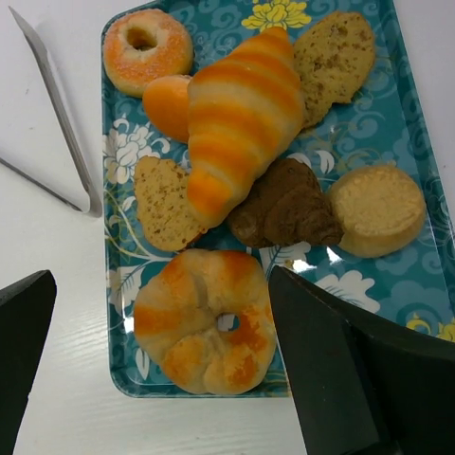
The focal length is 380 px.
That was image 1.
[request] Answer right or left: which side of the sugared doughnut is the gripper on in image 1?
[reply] right
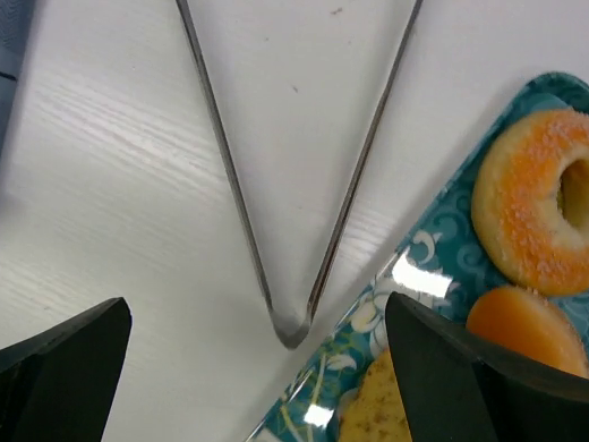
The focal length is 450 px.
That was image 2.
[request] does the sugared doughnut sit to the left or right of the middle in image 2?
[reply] right
